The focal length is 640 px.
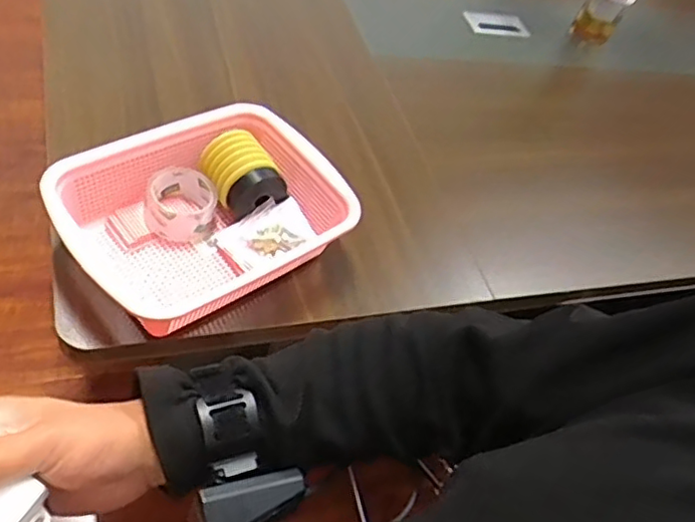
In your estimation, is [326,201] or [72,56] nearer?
[326,201]

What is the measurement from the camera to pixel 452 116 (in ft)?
3.585

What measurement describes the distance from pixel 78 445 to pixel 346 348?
0.169 meters

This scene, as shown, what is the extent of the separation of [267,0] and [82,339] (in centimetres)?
75.3

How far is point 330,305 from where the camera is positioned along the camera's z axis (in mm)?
850

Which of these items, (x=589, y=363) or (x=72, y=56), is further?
(x=72, y=56)

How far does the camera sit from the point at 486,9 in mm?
1441

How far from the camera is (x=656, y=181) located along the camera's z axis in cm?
122.9

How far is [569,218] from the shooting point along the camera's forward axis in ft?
4.213

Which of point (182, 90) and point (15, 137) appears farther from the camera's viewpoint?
point (15, 137)

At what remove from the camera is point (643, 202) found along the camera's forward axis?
1266 millimetres

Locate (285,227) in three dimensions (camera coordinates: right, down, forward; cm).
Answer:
(-8.4, -4.6, 87.1)

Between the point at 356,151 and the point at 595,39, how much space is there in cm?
91.4

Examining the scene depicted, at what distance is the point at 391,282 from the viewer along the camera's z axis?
899 millimetres

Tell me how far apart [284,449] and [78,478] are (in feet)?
0.393

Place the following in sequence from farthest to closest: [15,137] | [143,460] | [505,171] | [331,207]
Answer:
1. [15,137]
2. [505,171]
3. [331,207]
4. [143,460]

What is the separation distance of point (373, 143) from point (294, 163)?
270mm

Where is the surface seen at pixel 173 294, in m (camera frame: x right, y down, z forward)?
(-0.218, 0.042, 0.797)

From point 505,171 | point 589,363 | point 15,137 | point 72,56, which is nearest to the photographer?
point 589,363

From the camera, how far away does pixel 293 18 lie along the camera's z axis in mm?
1187

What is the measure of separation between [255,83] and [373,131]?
0.219 metres

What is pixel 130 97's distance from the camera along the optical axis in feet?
3.233

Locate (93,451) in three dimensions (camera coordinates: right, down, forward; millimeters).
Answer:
(-139, 104, 350)
